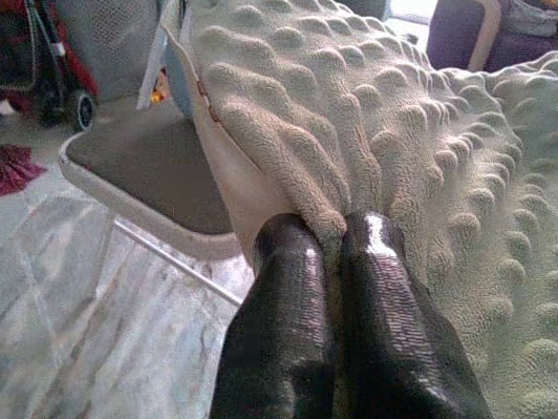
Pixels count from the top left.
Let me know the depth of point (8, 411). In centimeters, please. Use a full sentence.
Seen from the camera, point (8, 411) lies at a depth of 78.3cm.
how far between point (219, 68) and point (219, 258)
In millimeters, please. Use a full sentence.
The distance of point (219, 68) from point (219, 258) is about 464mm.
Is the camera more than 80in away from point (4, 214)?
No.
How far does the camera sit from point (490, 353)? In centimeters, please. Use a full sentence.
Point (490, 353) sits 9.8cm from the camera.
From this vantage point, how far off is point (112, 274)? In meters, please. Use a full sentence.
The estimated depth of point (112, 274) from the camera is 1.012m.
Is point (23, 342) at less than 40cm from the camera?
No.
